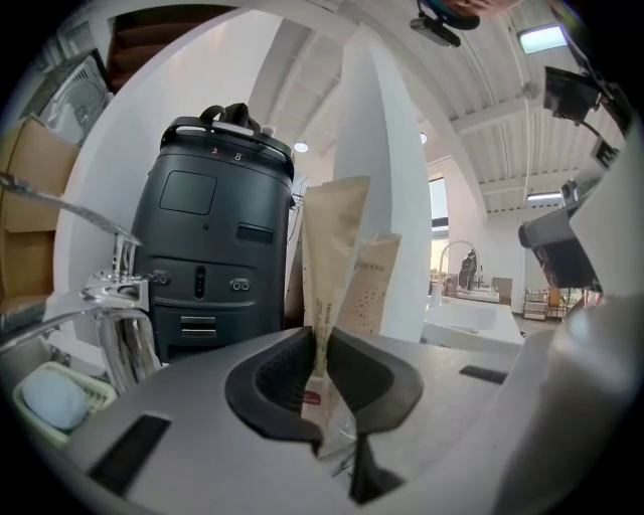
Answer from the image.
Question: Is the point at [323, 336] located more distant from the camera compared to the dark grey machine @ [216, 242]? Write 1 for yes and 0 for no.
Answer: 0

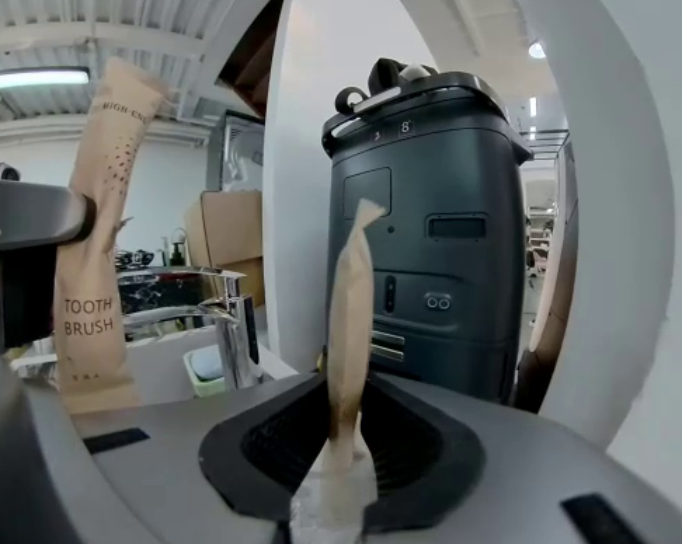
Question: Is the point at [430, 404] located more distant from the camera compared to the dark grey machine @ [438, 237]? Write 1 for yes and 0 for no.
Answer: 0

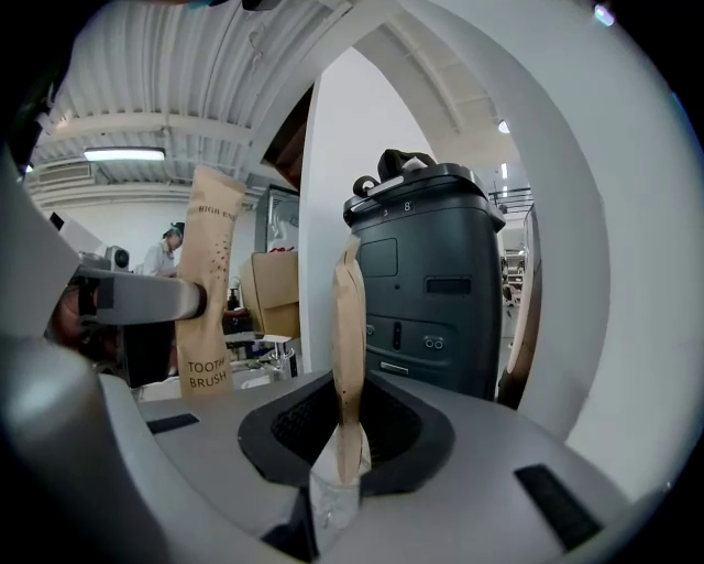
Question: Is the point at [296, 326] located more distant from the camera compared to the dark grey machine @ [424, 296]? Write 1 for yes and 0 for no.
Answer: 1

